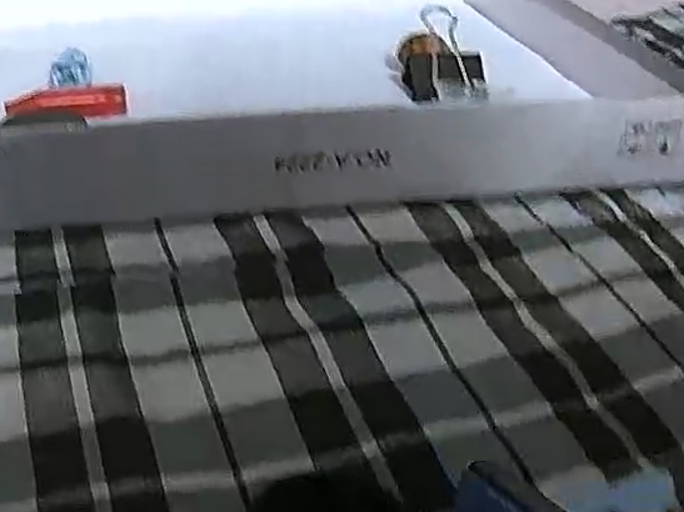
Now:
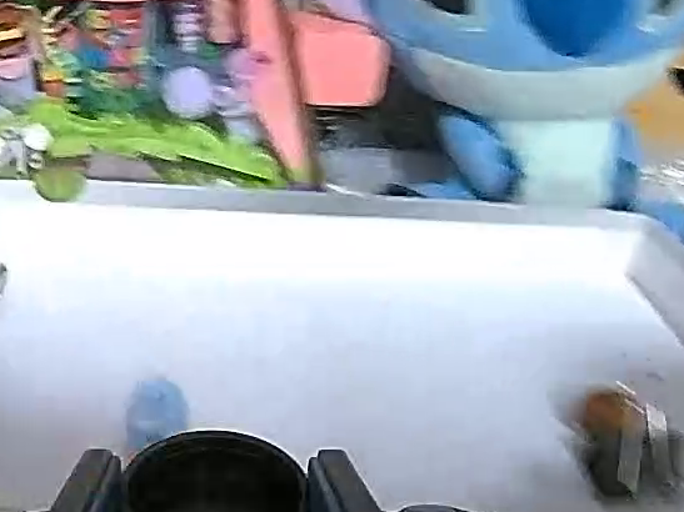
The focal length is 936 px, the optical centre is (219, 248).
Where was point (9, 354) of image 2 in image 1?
out of view
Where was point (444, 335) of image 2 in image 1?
[296, 28]
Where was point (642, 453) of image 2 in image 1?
[446, 65]
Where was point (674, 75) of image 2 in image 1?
out of view
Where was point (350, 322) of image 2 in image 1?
[221, 26]
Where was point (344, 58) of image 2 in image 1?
out of view
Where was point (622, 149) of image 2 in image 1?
out of view
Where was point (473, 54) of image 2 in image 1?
out of view
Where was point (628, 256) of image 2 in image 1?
out of view
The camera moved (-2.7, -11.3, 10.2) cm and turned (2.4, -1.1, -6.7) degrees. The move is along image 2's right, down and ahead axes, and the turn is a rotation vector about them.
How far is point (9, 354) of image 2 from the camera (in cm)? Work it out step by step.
Same point in image 1: out of view, so can't triangulate
Depth by eye ≈ 29.6 cm
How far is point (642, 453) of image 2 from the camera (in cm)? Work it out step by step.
Same point in image 1: (446, 65)
Lens distortion: too large to triangulate
Depth by eye ≈ 27.1 cm
